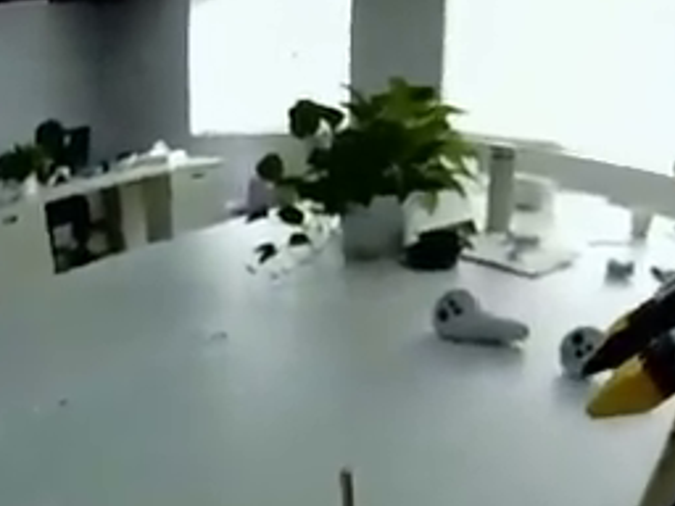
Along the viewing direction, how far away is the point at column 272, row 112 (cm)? 391.0 centimeters
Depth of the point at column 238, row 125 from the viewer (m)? 4.137 meters
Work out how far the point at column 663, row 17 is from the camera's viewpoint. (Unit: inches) 82.9 inches
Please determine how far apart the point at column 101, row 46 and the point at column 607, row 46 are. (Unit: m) 4.759 meters
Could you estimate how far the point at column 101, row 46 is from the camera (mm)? 5170 millimeters
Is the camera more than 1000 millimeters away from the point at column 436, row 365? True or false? False
